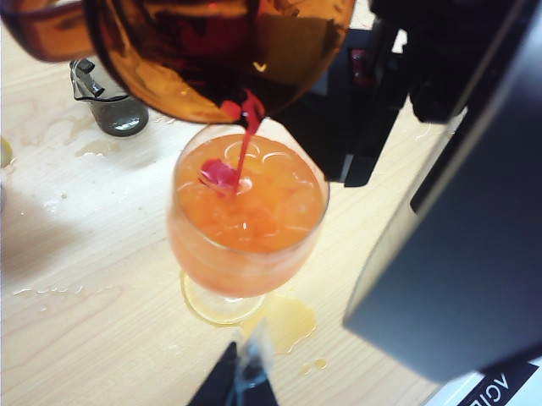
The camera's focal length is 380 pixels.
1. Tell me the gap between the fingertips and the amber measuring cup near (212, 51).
Something like 80 millimeters.
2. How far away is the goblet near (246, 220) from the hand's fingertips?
It measures 74 millimeters.
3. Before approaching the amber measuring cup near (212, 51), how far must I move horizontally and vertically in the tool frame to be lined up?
Move 9 millimeters left and 65 millimeters up.
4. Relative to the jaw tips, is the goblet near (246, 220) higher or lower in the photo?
The goblet near (246, 220) is higher in the photo.
